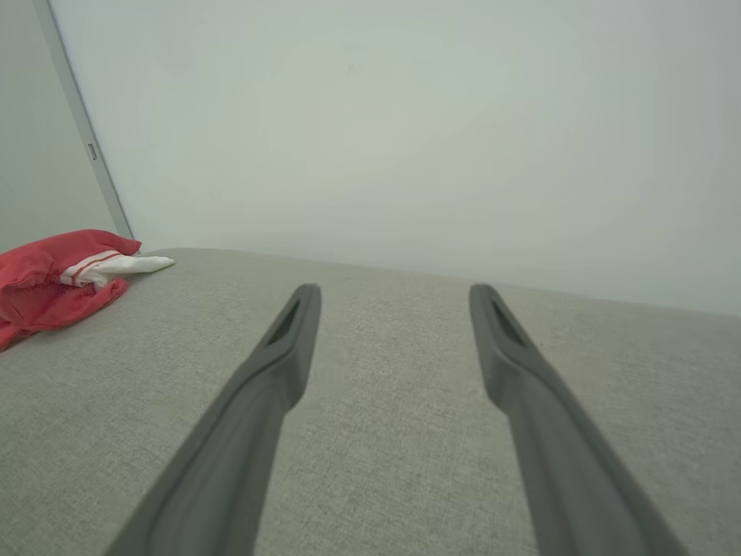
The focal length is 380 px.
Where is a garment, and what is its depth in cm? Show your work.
Position in the image: (38, 286)
Edges: (34, 241), (66, 326)
Apparent size = √((66 - 34)² + (326 - 241)²) = 91 px
Physical size ≈ 9.6 cm
Depth = focal length × physical size / apparent size = 380 × 9.6 / 91 = 40.1 cm
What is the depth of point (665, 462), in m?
0.215
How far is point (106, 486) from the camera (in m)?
0.231
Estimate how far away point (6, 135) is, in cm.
72.5
